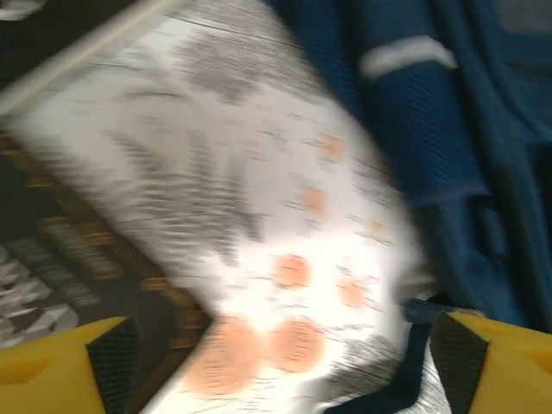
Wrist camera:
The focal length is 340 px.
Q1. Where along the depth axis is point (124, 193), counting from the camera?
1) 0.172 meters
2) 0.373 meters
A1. 1

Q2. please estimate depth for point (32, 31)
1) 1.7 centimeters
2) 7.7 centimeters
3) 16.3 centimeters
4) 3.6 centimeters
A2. 3

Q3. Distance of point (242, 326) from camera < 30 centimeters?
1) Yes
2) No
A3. 1

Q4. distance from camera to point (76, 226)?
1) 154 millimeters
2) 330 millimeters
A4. 1

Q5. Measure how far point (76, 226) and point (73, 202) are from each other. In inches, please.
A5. 0.5 inches

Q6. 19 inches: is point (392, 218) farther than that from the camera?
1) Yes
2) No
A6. 2

